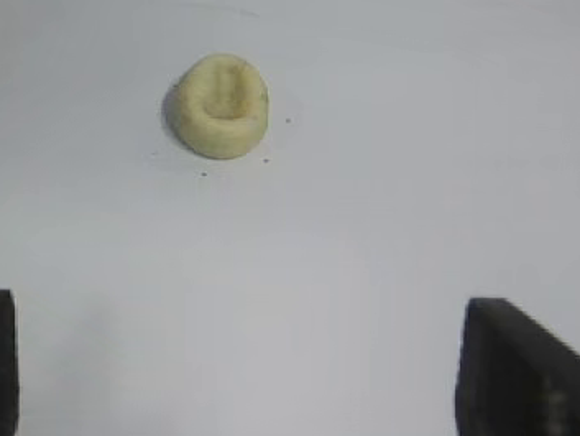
Camera-to-pixel x=497, y=180 range? Answer in cm. 48.9 centimeters
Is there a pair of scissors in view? No
Camera-to-pixel x=207, y=357 range? Answer in cm. 39.8 centimeters
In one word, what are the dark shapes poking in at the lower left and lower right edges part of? Gripper
Using depth, how far is pixel x=492, y=255 from pixel x=207, y=357? Answer in cm. 16.1 centimeters
I need the depth offset of the egg yolk pastry at x=219, y=106 relative to pixel x=125, y=382, please. Answer in cm. 8.5 centimeters
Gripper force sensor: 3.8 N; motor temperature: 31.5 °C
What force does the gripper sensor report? 3.8 N
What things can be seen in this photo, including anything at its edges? A pale round pastry-like item, dark specks, a white surface and dark gripper fingers
